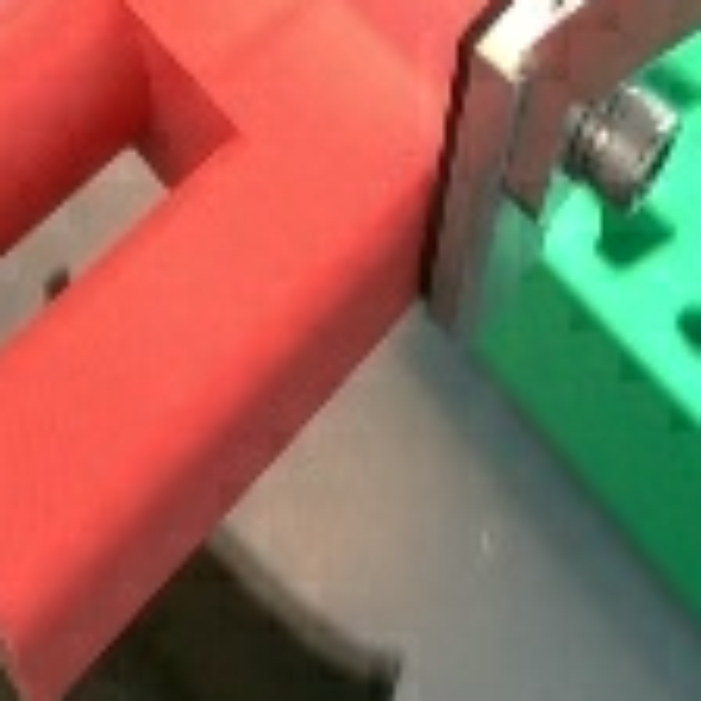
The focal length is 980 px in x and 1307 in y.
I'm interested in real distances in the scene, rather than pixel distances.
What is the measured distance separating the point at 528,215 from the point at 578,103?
17 mm

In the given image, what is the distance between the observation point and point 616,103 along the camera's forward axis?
0.401 ft

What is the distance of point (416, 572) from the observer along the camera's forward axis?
323 mm

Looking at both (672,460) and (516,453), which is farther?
(516,453)

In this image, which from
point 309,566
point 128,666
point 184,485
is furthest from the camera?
point 309,566

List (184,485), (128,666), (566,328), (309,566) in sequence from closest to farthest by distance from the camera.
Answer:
(184,485) < (128,666) < (309,566) < (566,328)

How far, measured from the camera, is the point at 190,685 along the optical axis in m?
0.271

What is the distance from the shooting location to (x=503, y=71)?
0.114m

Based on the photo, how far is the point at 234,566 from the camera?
9.45 inches

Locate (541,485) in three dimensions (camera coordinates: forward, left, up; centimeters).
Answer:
(35.5, -6.7, -3.5)

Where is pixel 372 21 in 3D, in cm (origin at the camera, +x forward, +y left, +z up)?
(14.1, -0.3, 3.6)

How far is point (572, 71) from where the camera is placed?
0.117 meters

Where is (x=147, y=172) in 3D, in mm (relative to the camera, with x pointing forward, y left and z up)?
(405, 86, 57)

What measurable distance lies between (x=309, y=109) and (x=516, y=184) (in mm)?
29

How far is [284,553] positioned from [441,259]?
190 mm

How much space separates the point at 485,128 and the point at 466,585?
220 millimetres

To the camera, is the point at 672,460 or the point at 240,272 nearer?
the point at 240,272

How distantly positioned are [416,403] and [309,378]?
23.5 cm

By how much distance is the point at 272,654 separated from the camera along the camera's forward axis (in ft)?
0.781

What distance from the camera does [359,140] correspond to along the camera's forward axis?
0.133m

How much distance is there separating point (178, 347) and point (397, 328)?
26.9cm

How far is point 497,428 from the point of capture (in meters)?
0.367
